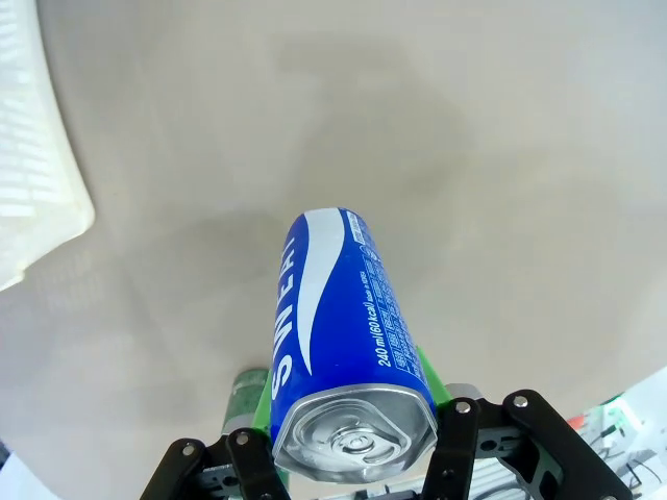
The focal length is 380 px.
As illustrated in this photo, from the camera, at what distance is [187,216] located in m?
0.240

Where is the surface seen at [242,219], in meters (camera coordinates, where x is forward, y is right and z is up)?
(0.245, -0.057, 0.026)

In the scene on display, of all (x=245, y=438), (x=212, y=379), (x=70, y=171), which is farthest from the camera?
(x=212, y=379)

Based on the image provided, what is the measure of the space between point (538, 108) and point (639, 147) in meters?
0.135

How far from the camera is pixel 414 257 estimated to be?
0.269 meters

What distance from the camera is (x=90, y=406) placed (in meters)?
0.288

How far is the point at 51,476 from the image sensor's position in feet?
1.062

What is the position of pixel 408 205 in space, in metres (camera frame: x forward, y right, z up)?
(0.254, 0.055, 0.036)

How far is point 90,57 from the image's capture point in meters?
0.191

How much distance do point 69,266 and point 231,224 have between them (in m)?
0.135

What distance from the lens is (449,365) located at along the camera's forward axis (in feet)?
1.020

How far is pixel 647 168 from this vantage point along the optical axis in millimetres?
264

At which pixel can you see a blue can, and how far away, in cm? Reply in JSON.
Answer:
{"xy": [349, 313], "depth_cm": 12.1}

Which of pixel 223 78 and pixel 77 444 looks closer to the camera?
pixel 223 78

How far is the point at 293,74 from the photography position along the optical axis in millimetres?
215

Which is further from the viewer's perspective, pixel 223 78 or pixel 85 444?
pixel 85 444

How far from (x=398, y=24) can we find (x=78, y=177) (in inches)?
9.19

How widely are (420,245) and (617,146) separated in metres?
0.208
